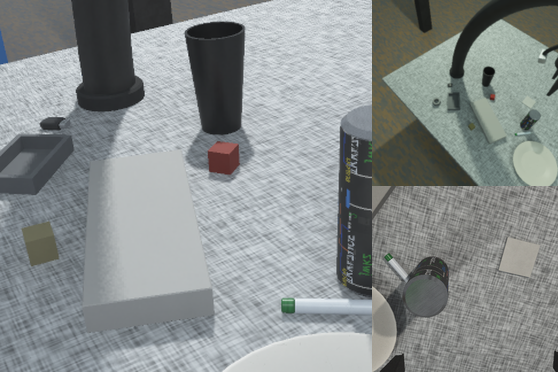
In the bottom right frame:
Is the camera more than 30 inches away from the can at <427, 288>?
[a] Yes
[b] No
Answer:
[b]
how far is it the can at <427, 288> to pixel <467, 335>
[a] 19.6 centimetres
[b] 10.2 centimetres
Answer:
[a]
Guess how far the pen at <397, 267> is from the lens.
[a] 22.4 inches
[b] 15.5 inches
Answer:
[b]
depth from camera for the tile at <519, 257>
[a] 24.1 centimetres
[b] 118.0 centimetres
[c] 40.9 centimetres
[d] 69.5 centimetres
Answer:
[c]
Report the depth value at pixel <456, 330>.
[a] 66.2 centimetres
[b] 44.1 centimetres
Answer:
[b]
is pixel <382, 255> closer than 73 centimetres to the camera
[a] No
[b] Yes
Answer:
[b]
